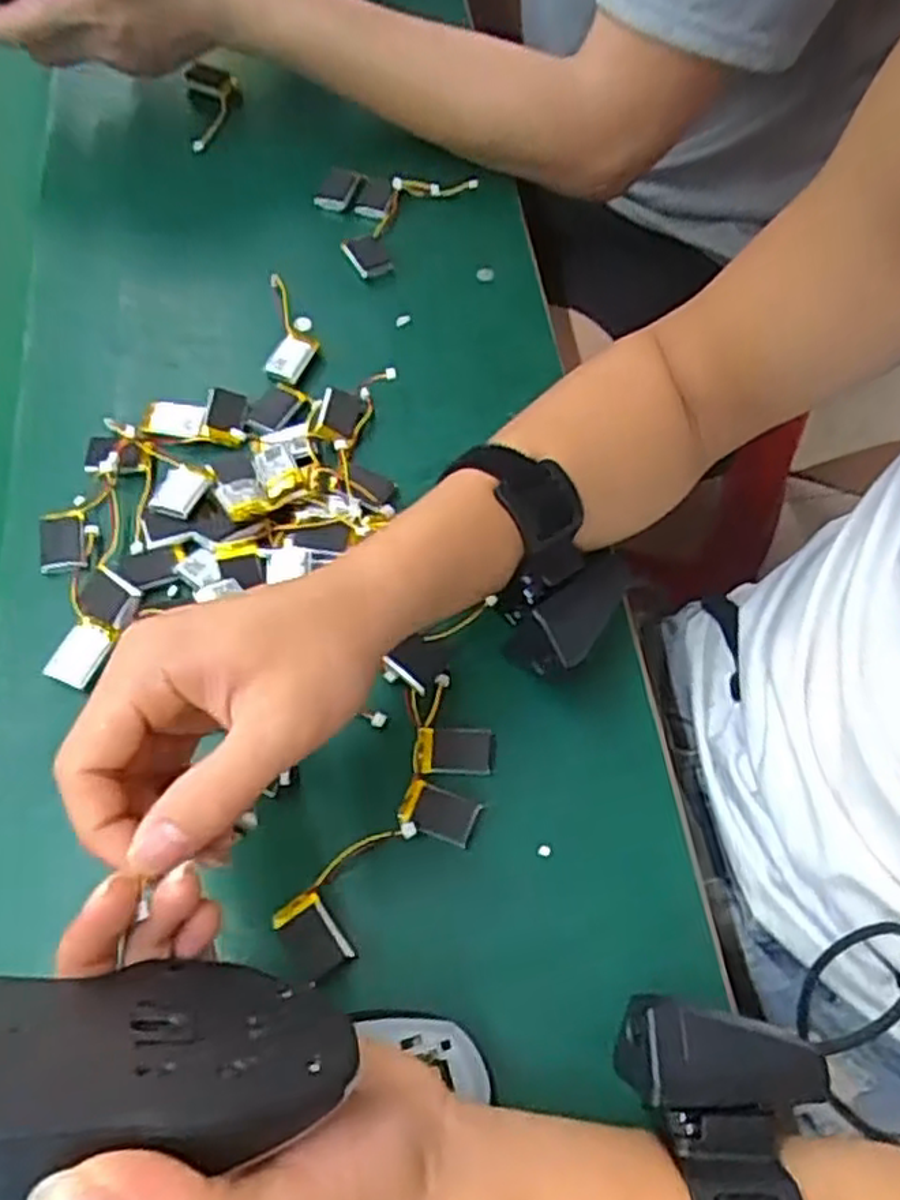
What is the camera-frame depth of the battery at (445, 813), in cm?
37.1
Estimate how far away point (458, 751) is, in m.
0.382
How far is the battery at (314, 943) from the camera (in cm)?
34.4
